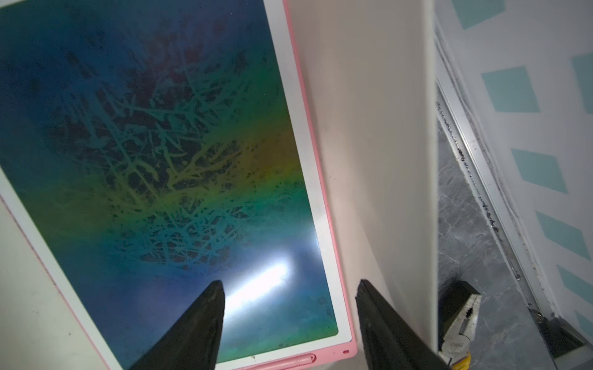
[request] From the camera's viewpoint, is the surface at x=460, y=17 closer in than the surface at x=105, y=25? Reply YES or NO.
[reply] NO
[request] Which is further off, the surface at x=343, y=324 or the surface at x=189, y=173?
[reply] surface at x=343, y=324
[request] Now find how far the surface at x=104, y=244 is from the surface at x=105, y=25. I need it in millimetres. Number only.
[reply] 121
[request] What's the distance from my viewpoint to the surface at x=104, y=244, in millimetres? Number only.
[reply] 137
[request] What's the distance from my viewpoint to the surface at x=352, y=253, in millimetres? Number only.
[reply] 146
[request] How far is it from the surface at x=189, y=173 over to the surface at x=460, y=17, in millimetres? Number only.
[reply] 194
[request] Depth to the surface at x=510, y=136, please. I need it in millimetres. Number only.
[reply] 155
